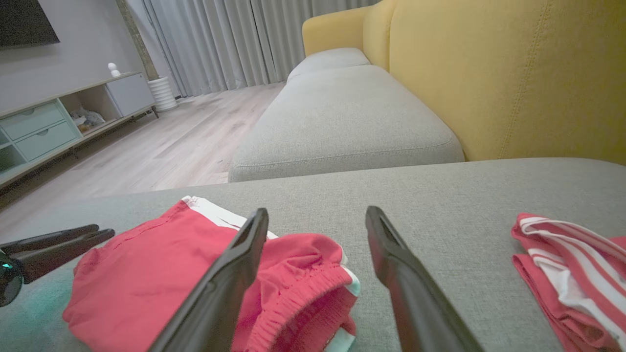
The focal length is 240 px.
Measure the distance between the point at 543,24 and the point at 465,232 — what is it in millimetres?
370

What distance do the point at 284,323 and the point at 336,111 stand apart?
2.049 ft

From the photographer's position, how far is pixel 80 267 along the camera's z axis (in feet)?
0.82

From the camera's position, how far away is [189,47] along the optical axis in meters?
3.22

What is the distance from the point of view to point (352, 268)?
22.2 cm

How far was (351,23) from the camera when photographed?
2.29 metres

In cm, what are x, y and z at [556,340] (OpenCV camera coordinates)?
(16.4, 9.8, 15.3)

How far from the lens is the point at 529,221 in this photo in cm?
19.4

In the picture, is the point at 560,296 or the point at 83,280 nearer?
the point at 560,296

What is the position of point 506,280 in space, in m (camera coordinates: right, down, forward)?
(0.157, 0.069, 0.192)

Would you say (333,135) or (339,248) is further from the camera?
(333,135)

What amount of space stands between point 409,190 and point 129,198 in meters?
0.49

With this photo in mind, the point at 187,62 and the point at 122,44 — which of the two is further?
the point at 187,62

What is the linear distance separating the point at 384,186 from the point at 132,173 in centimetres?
171.1

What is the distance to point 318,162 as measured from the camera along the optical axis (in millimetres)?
534

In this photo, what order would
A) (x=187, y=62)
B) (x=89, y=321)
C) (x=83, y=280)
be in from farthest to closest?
(x=187, y=62)
(x=83, y=280)
(x=89, y=321)

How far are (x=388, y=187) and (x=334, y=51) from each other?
7.636ft

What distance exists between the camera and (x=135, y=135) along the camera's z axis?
2.25m

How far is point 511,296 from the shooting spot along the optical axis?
7.14 inches

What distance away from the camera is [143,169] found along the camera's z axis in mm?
1515

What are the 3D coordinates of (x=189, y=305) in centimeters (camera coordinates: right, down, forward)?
(-3.3, 3.0, 6.4)

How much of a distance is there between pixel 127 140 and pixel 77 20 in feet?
4.17

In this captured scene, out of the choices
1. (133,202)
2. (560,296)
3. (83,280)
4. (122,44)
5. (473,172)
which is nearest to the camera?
(560,296)
